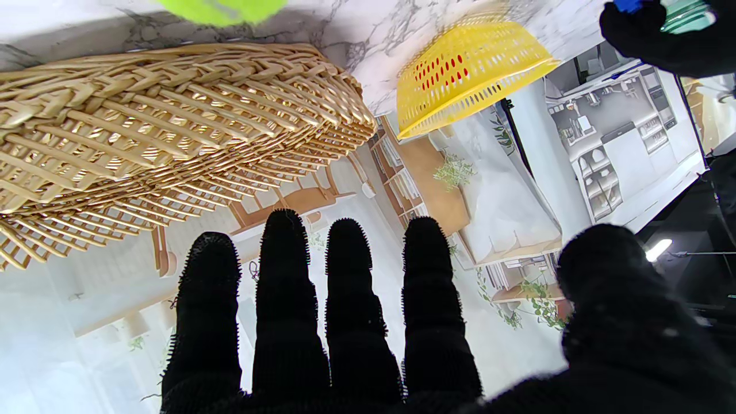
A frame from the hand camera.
**Given 9 inches, is the surface at (x=239, y=167) nearer the camera than that? Answer yes or no.**
No.

**Which of these is closer to the viewer: the surface at (x=268, y=75) or the surface at (x=641, y=205)?**
surface at (x=268, y=75)

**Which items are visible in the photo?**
Black gripper fingers, a woven basket, a plastic basket, a marbled surface, shelves and plants.

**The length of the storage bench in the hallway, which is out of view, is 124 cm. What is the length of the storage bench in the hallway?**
The storage bench in the hallway is 124 cm long.

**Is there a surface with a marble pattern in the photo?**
Yes, there is.

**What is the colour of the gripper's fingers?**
Black.

**Looking at this photo, is the surface at (x=685, y=147) farther from the camera than the wicker basket at (x=173, y=115)? Answer yes or no.**
Yes.

